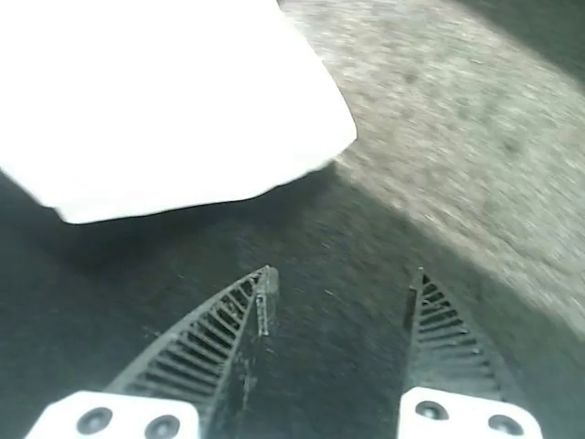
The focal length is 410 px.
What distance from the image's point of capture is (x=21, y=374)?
0.610 feet

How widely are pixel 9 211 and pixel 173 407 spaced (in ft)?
0.550

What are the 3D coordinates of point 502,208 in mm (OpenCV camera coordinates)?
(89, -5, 185)

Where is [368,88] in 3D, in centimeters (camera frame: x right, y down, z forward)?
(3.1, -6.1, 19.1)

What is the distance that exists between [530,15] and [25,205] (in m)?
0.250

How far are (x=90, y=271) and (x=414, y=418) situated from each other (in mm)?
164

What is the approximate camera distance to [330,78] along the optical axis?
0.192 meters

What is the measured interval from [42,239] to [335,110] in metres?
0.147

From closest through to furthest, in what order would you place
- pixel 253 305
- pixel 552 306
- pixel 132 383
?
1. pixel 132 383
2. pixel 253 305
3. pixel 552 306

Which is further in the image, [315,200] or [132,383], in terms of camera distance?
[315,200]

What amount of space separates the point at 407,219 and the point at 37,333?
175 mm

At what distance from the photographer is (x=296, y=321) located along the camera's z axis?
18.6cm

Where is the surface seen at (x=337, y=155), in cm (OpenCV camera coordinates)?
(1.6, -2.9, 19.0)

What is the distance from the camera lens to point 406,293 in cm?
18.5

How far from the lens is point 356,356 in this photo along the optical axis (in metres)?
0.184

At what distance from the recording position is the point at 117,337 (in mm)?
187

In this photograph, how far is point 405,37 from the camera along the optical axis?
0.630ft

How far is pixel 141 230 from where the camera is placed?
190 mm

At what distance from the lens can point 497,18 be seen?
0.625 feet

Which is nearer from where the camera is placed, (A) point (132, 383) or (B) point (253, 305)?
(A) point (132, 383)

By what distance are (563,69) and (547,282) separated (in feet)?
0.317

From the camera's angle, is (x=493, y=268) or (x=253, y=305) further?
(x=493, y=268)

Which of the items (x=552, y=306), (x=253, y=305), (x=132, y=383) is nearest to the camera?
(x=132, y=383)
